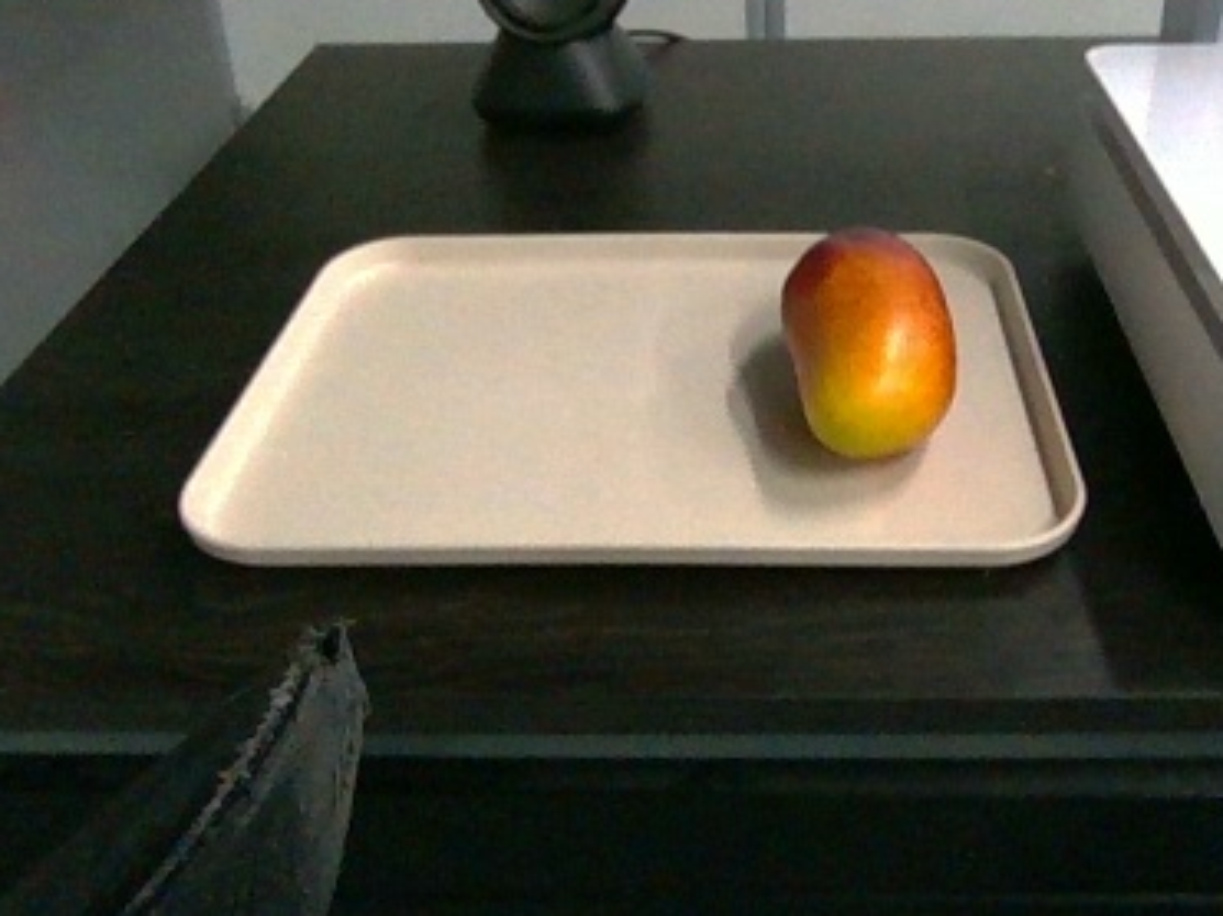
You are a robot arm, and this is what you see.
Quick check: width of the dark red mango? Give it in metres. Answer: 0.058
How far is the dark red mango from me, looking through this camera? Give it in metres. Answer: 0.451
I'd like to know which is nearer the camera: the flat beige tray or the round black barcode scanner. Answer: flat beige tray
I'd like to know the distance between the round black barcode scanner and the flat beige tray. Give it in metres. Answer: 0.320
